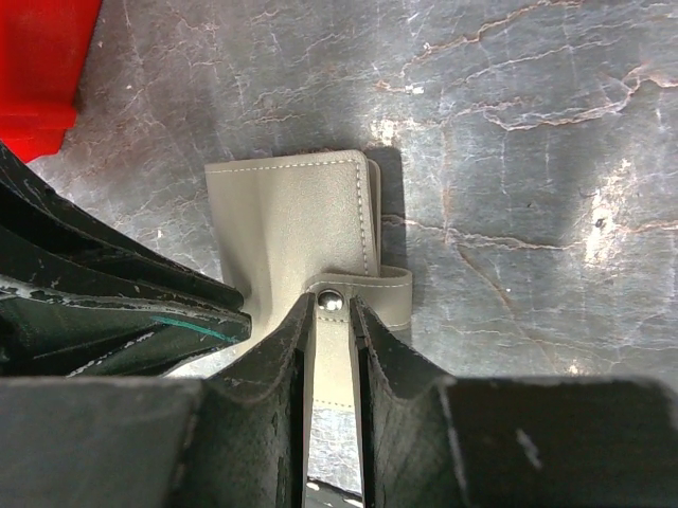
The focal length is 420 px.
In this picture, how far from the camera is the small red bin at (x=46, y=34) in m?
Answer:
About 0.186m.
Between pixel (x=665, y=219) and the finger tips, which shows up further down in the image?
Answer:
The finger tips.
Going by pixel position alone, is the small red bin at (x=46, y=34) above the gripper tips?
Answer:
Yes.
